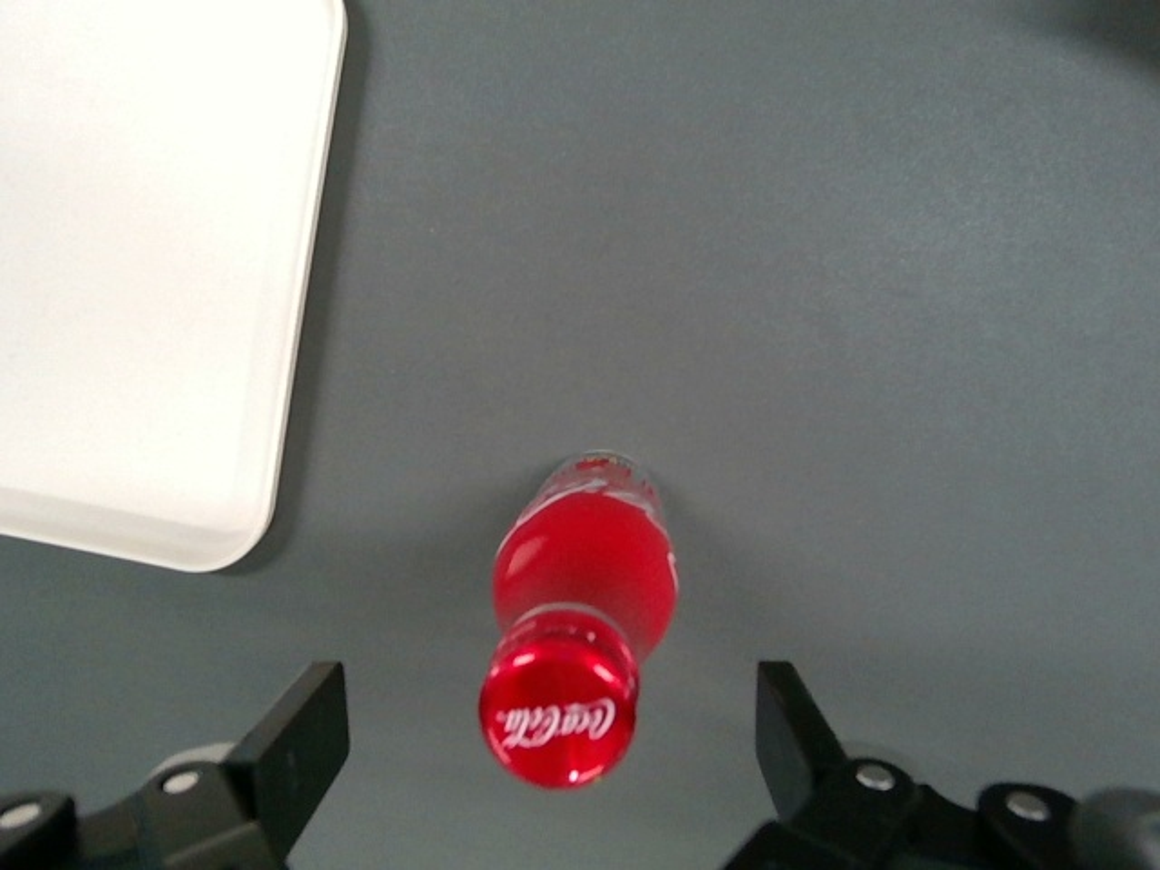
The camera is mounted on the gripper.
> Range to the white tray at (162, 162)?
29.5 cm
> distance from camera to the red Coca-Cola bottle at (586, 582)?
15.6 cm
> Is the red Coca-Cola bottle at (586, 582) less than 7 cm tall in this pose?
no
